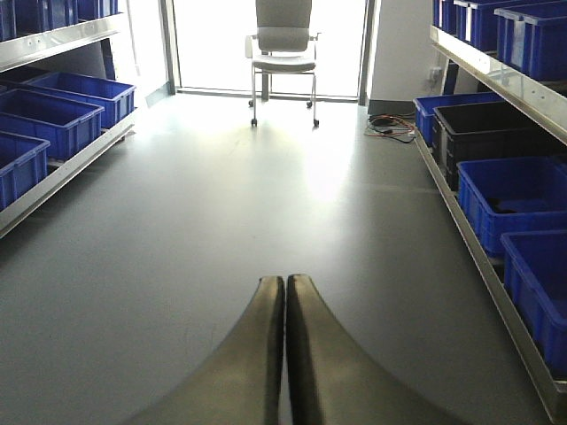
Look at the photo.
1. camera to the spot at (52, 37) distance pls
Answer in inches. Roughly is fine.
74
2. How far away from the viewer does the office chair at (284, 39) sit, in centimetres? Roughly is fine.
342
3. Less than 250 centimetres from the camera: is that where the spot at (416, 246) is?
Yes.
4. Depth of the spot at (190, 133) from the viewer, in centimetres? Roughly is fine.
312
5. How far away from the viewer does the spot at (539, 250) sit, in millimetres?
1188
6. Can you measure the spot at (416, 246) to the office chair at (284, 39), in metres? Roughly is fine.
2.20
